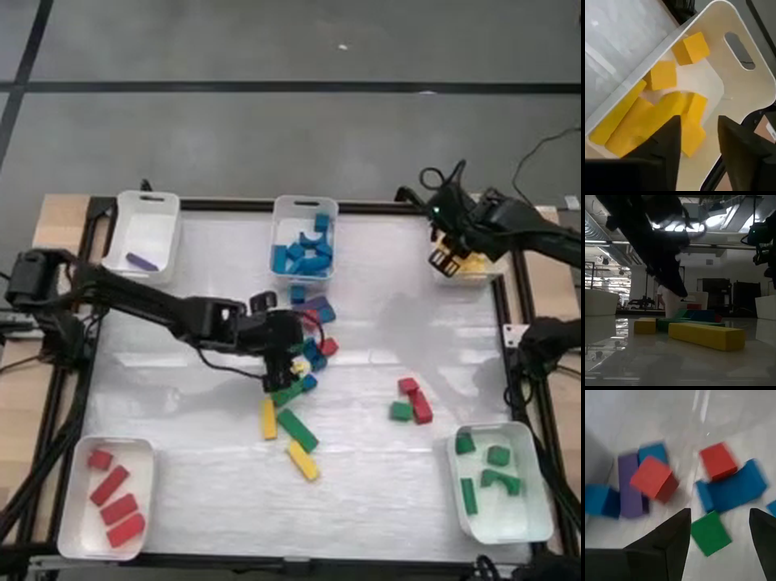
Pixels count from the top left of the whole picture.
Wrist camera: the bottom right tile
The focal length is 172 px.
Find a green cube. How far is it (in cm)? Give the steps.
Location: (710, 533)
Edge pixels: (695, 542), (723, 526)
Span in the image = sqrt((723 - 695)^2 + (542 - 526)^2) = 32 px
Actual span: about 2.9 cm
Depth = focal length * actual span / span in the image = 172 * 2.9 / 32 = 15.6 cm
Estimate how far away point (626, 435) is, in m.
0.230
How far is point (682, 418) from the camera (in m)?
0.226
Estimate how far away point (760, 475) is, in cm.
15.2
